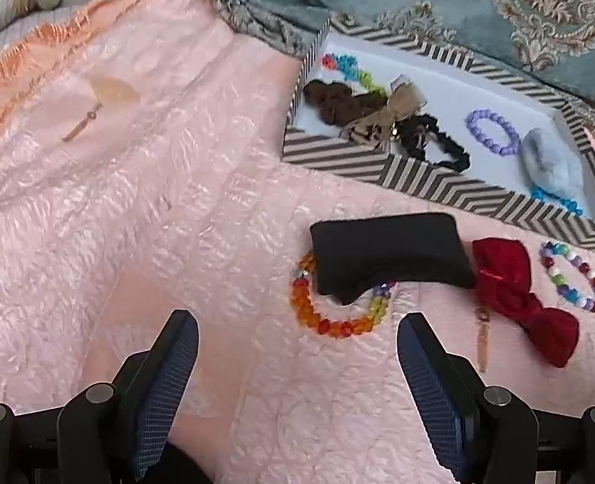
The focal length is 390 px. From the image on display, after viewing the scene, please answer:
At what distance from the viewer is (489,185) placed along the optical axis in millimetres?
264

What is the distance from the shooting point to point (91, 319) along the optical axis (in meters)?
0.196

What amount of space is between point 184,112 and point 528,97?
16.31 inches

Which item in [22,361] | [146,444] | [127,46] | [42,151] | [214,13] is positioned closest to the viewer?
[146,444]

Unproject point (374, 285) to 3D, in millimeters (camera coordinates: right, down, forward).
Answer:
(45, 26, 223)

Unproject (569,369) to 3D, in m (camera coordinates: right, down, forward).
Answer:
(0.191, 0.091, 0.213)

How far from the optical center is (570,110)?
0.382 metres

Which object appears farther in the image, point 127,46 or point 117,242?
point 127,46

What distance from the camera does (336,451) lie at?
0.582ft

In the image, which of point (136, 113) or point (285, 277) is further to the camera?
point (136, 113)

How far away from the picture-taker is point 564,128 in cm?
39.1

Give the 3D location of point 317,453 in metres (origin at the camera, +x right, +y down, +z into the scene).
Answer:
(0.010, 0.108, 0.177)

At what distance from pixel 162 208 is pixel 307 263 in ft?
0.339

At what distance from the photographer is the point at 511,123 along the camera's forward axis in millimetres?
386

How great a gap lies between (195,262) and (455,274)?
16.5 cm

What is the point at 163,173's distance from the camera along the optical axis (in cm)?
25.2

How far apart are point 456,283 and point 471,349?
4.6cm

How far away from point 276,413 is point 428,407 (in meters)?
0.120

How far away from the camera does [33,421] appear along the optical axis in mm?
65

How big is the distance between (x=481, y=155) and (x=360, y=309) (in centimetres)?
22.0

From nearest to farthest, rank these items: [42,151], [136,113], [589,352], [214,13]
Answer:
[589,352] < [42,151] < [136,113] < [214,13]

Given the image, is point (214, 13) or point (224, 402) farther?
point (214, 13)

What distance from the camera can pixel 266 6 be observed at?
425 mm
